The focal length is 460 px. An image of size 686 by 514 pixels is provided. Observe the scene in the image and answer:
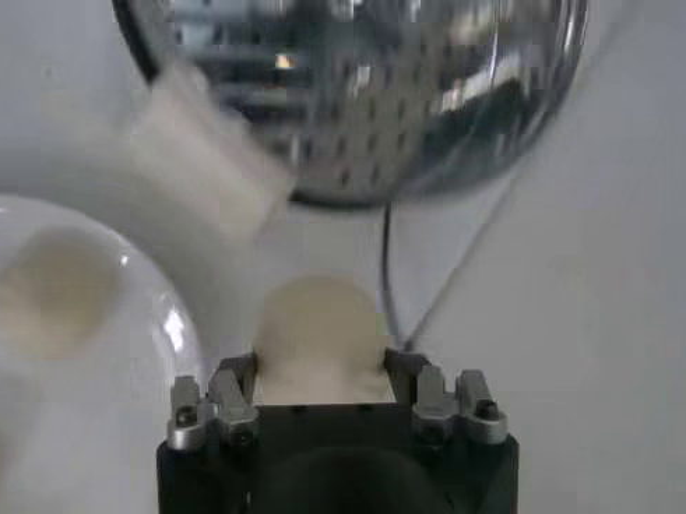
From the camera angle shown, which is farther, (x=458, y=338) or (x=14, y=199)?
(x=458, y=338)

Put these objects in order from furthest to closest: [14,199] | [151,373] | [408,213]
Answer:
[408,213]
[151,373]
[14,199]

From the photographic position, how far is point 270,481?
0.430 ft

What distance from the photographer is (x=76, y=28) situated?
1.214ft

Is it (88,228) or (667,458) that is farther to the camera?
(667,458)

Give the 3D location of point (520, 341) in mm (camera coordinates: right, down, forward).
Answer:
(225, 108, 601)

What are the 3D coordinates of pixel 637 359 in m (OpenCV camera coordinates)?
(0.417, 0.146, 0.675)

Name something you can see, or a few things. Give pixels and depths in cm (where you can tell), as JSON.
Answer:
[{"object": "bun", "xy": [322, 334], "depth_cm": 23.4}, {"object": "steamer", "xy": [391, 83]}]

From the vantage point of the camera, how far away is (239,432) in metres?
0.150

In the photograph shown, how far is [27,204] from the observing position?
1.113 feet

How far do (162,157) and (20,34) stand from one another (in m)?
0.244

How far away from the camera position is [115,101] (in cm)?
38.5

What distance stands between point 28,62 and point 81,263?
0.167 metres

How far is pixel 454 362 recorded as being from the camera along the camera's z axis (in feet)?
1.815

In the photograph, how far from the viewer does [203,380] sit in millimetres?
414

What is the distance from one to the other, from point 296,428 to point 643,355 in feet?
2.247

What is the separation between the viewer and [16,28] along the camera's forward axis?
13.79 inches

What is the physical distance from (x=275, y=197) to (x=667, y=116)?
72.7 centimetres
